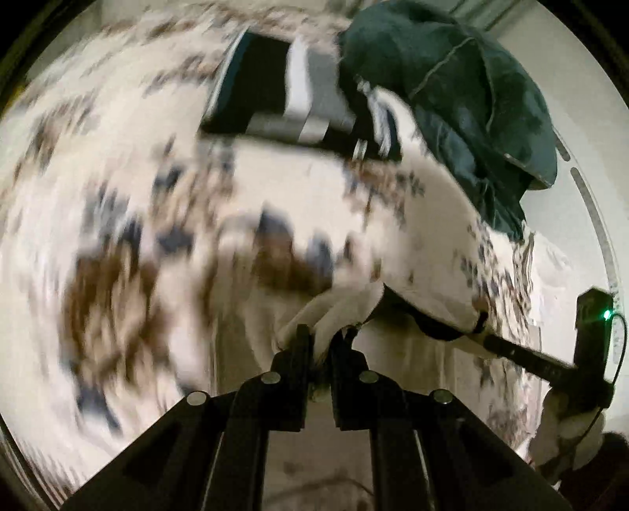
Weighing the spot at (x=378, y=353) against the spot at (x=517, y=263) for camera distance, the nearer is the spot at (x=378, y=353).
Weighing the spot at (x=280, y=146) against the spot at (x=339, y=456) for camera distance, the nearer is the spot at (x=339, y=456).
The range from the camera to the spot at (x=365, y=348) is 26.7 centimetres.
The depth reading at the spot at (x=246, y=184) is 28.2 centimetres.
